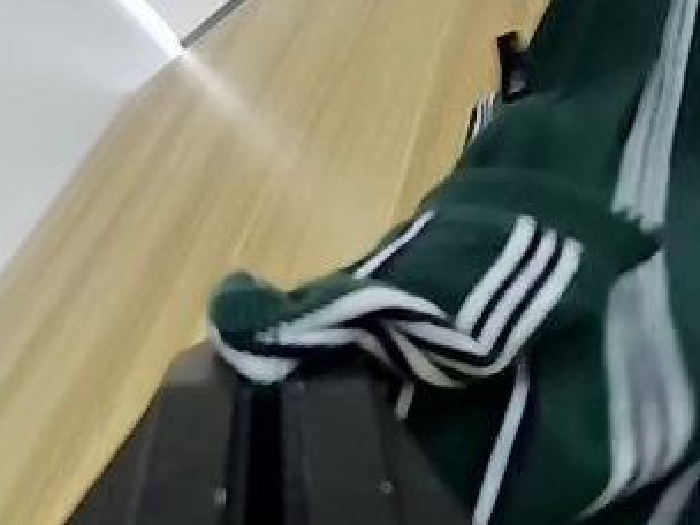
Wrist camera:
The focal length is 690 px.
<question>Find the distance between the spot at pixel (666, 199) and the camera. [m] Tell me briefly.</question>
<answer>Depth: 0.208 m.</answer>
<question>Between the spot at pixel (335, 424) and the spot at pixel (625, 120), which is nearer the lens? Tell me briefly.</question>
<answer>The spot at pixel (335, 424) is nearer the lens.</answer>
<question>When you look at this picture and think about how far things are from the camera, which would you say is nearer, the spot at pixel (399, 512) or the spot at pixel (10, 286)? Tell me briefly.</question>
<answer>Pretty sure it's the spot at pixel (399, 512).</answer>
